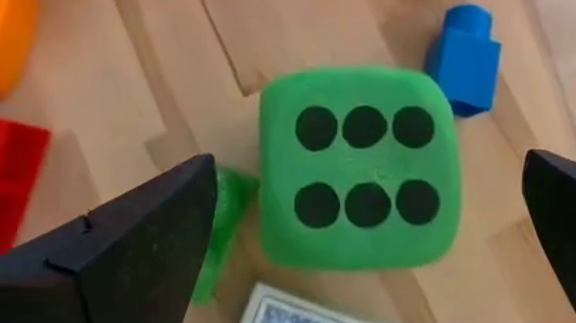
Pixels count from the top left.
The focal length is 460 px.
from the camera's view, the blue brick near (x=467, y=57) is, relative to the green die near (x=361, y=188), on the right.
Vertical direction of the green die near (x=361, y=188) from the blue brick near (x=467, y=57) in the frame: down
